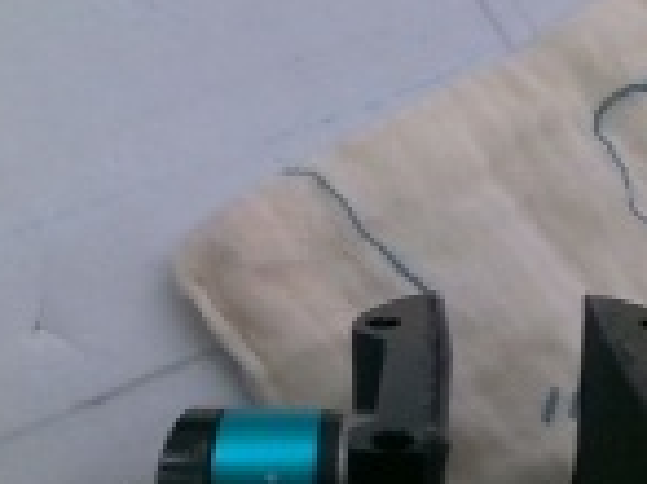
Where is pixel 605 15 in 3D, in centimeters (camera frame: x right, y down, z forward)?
(4.4, -3.5, 14.7)

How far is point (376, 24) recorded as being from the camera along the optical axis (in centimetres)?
14.6

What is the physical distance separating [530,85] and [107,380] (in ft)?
0.23

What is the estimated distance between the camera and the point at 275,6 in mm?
146

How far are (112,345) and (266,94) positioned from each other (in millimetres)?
43

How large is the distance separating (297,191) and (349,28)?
0.114ft

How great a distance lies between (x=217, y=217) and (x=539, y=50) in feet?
0.18

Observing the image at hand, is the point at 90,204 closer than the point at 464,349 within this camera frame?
No

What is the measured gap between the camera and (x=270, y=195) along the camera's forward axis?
125 mm

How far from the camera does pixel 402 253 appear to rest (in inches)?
4.31

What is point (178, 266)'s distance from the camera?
0.12 meters

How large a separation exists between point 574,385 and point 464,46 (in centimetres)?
6.4

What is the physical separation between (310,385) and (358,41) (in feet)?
0.21

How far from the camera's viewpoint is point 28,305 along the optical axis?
11.8 cm

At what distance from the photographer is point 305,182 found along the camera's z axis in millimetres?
125

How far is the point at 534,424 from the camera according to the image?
0.10m

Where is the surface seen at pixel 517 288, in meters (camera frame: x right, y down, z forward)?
(0.022, 0.005, 0.107)

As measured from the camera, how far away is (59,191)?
12.7 centimetres

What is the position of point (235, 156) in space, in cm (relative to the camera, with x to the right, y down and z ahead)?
(-1.1, -1.1, 13.1)
